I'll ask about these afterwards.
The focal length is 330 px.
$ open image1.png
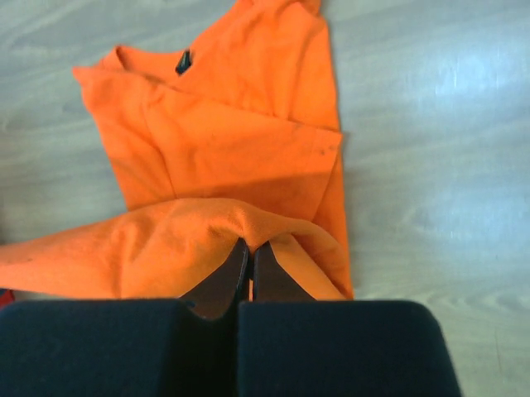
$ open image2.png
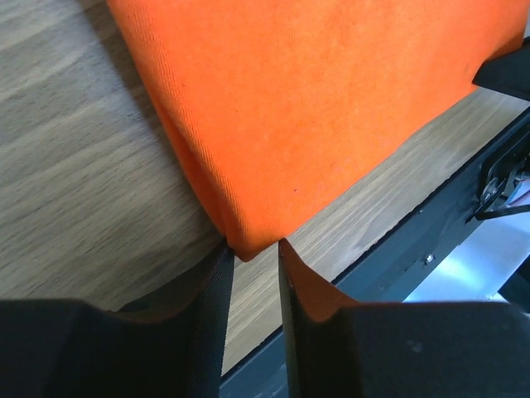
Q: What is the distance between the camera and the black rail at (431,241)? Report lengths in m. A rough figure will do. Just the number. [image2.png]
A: 0.32
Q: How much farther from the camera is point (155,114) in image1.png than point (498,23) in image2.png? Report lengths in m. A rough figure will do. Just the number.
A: 0.10
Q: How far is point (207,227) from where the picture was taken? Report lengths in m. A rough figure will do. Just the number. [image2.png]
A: 0.14
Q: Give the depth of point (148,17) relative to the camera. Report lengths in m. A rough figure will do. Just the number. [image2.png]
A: 0.08
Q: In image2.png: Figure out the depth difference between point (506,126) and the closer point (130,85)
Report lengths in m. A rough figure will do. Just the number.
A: 0.23
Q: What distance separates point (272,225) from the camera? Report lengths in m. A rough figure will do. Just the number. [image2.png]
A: 0.14
